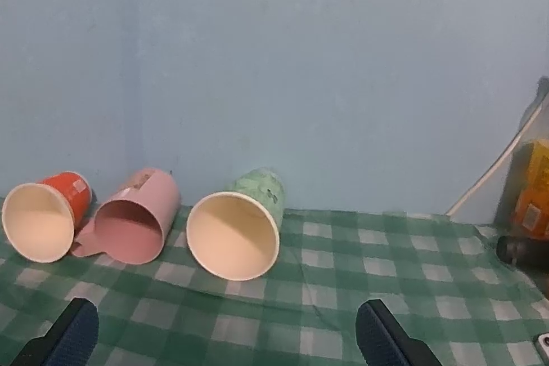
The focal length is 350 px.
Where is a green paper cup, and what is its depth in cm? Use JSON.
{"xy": [234, 224], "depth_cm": 36.1}
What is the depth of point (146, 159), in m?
0.42
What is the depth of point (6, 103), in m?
0.40
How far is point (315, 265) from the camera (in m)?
0.34
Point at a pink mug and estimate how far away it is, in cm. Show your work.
Position in the image: (130, 224)
Endpoints: (113, 257), (147, 168)
Apparent size = sqrt((147 - 113)**2 + (257 - 168)**2) = 95 px
Real size ~ 10.1 cm
Depth = focal length * real size / apparent size = 350 * 10.1 / 95 = 37.2 cm
